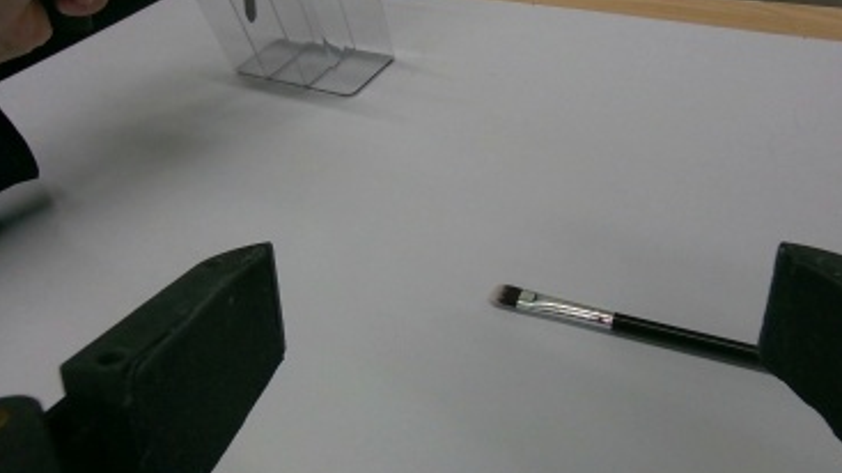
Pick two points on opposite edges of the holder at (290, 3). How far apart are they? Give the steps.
Real span ≈ 13.5 cm
Edge pixels: (209, 24), (386, 24)
Span in pixels = 386 − 209 = 177 px
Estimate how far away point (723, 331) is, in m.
0.199
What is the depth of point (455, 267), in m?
0.238
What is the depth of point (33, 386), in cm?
22.0
